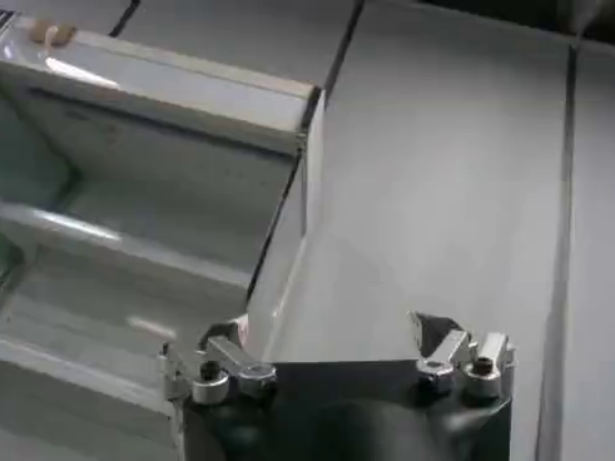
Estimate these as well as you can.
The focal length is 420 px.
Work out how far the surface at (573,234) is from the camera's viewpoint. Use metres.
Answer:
1.752 m
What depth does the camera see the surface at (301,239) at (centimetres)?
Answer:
163.8 cm
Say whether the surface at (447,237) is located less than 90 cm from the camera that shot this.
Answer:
no
